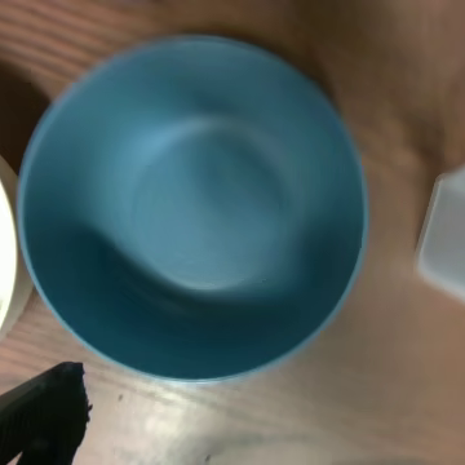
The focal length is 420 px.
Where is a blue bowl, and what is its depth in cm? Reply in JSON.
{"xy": [194, 204], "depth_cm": 26.8}
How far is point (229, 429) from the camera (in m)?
0.275
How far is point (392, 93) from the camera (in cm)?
28.2
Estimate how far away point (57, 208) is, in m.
0.212
